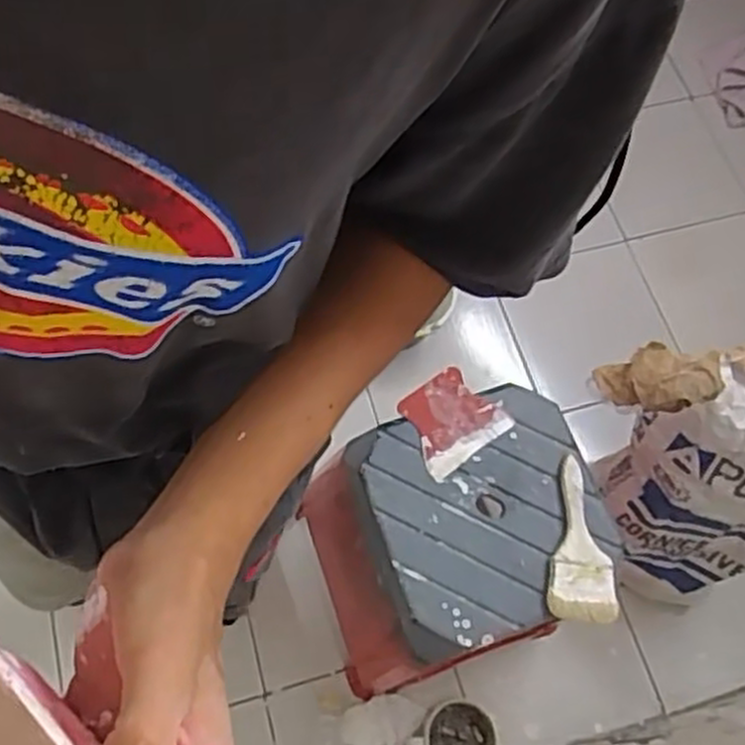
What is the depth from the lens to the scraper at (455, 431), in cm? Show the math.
Edges: (427, 470), (504, 410)
True size parallel to the image plane ≈ 11.9 cm
Size in the image = √((504 − 427)² + (470 − 410)²) = 98 px
Focal length ≈ 790 px
Depth = focal length × true size ÷ size in the image = 790 × 11.9 ÷ 98 = 95.9 cm
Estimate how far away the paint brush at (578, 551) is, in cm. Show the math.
Edges: (576, 456), (576, 621)
True size parallel to the image plane ≈ 18.8 cm
Size in the image = 621 − 456 = 165 px
Depth = focal length × true size ÷ size in the image = 790 × 18.8 ÷ 165 = 90.0 cm
